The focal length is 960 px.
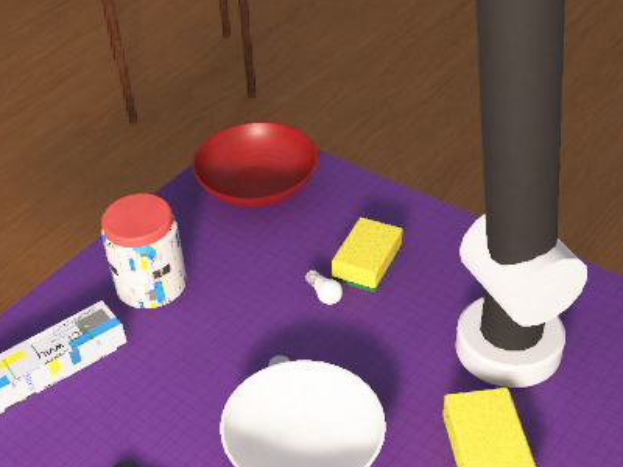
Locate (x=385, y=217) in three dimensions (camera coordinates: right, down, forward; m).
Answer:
(0.093, -0.020, 1.231)

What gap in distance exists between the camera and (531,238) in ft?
2.962

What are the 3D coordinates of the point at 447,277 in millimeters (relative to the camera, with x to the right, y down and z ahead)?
(159, 53, 1147)

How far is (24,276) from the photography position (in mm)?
2475

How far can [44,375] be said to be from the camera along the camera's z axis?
3.377ft

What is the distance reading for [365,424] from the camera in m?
0.966

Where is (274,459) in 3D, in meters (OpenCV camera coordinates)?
(-0.036, 0.229, 0.959)

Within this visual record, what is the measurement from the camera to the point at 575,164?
2.715m

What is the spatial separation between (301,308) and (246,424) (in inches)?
7.38

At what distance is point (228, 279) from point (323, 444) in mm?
270

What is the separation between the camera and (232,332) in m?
1.095

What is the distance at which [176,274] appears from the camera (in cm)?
111.4

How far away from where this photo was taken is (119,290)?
112.0cm

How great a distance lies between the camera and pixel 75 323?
1064 mm
